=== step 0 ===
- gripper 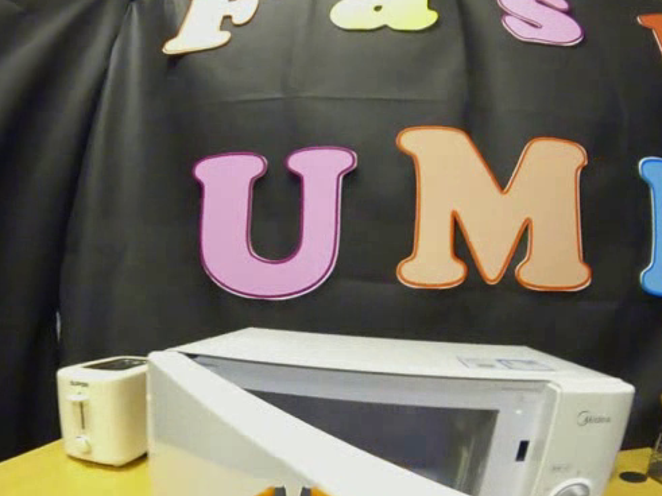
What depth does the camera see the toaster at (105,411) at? Roughly 50.8 centimeters.
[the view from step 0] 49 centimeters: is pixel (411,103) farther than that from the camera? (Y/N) Y.
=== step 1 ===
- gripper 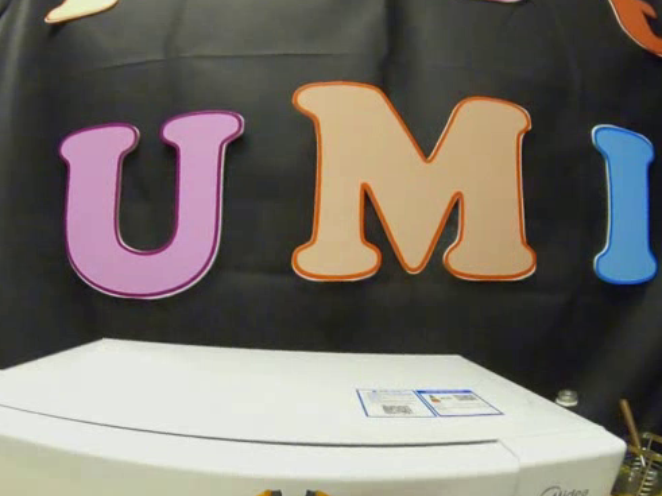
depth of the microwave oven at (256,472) Roughly 14.2 centimeters.
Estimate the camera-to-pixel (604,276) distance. Roughly 56.1 centimeters.
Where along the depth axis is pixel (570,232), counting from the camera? Roughly 56.9 centimeters.
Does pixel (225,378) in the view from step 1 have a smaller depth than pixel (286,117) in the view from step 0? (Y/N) Y.
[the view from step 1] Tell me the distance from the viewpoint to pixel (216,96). Roughly 57.6 centimeters.
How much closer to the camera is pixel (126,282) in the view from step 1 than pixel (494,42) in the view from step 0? 18.8 centimeters.
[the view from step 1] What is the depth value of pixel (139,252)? Roughly 56.0 centimeters.
